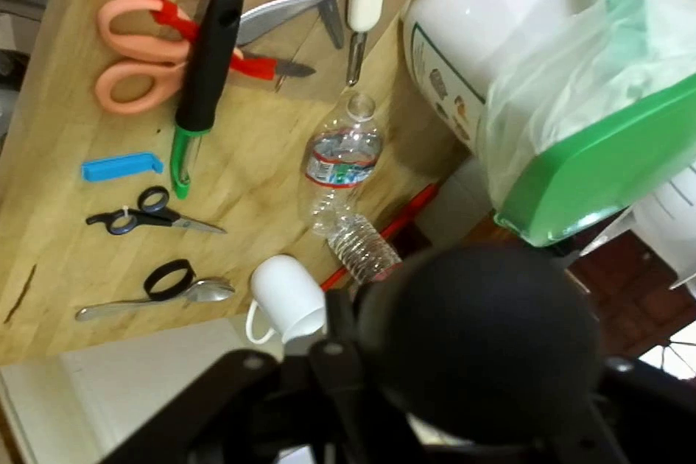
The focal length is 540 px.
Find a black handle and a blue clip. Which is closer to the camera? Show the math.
Black handle: pixel (213, 48), depth ≈ 35.4 cm
Blue clip: pixel (107, 168), depth ≈ 41.1 cm
Compare the depths: 35.4 < 41.1
Answer: black handle
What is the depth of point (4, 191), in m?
0.390
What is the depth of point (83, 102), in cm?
36.2
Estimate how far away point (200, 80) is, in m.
0.374
